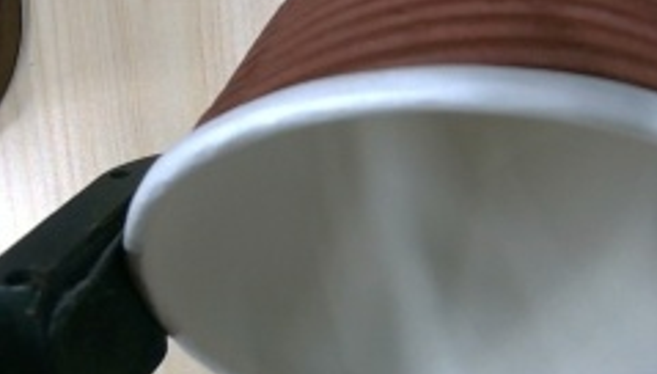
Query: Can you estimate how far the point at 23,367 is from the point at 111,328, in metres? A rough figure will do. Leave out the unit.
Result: 0.01
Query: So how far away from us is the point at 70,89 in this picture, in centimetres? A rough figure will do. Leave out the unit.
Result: 24
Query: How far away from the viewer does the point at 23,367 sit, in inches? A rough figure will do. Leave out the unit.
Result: 3
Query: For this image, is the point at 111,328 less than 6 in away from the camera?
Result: yes
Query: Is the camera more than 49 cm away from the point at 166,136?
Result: no
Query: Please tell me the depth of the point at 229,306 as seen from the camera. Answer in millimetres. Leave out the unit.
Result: 93
